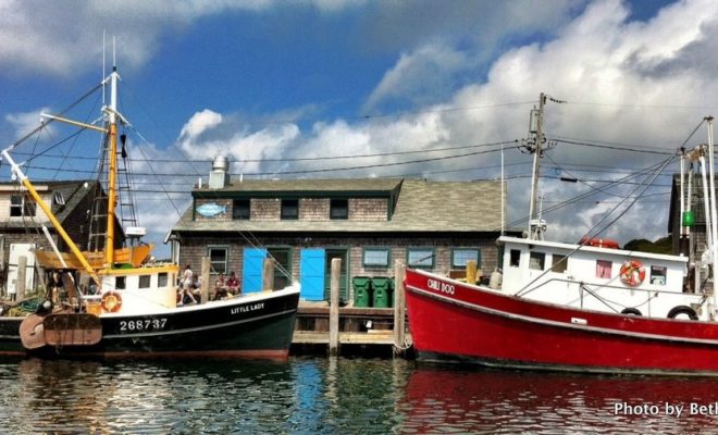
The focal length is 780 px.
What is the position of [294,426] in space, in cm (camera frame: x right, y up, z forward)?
(-132, -428, 1593)

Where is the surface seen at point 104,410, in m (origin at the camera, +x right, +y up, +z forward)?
(-5.66, -4.30, 17.34)

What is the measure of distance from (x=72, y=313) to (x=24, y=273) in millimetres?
7954

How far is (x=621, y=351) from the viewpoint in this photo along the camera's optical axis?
77.5 ft

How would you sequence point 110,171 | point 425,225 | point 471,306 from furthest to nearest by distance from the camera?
point 425,225, point 110,171, point 471,306

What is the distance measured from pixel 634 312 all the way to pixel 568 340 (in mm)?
2303

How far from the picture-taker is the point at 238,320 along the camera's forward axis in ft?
89.6

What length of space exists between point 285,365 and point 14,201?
23446 millimetres

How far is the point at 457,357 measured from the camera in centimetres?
2512

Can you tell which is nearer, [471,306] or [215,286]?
[471,306]

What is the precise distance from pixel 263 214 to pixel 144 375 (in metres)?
15.4

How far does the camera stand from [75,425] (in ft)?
51.4

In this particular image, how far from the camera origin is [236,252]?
3684 centimetres

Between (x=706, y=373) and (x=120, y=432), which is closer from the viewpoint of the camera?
(x=120, y=432)

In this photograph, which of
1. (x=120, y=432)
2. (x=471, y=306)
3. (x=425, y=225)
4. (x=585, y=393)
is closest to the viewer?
(x=120, y=432)

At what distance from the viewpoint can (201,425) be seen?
1597 cm

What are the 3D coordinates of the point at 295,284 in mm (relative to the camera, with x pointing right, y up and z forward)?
(-2294, -2412, 28078)

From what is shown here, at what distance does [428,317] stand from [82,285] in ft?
49.2

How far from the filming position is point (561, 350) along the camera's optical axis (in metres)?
23.9

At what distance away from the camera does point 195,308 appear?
2698cm

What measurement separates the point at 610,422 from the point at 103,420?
424 inches

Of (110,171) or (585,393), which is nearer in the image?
(585,393)

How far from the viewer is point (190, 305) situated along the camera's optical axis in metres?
27.9
